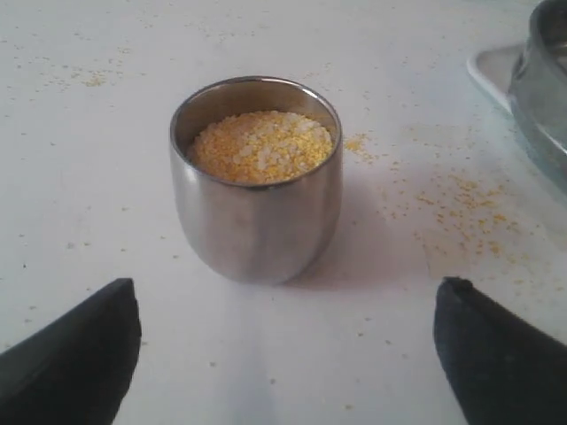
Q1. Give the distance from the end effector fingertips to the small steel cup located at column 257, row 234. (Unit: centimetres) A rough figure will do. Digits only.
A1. 5

